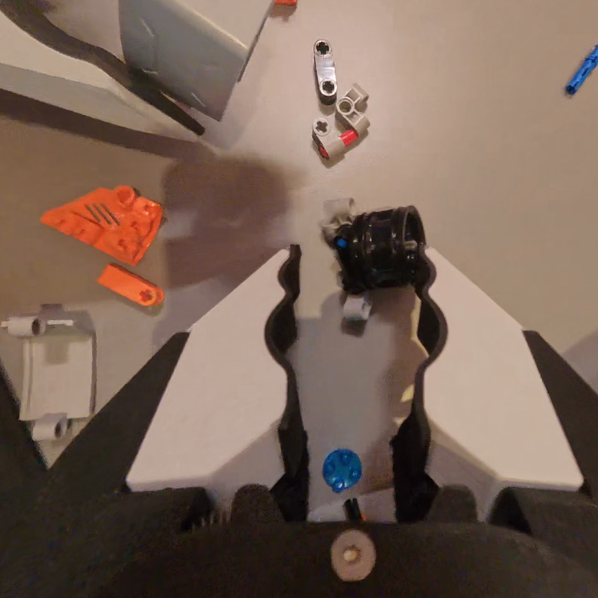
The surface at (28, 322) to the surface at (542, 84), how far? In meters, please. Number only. 0.224
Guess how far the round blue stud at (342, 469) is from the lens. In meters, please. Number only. 0.159
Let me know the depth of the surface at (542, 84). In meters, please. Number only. 0.157
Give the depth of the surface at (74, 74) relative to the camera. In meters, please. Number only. 0.092
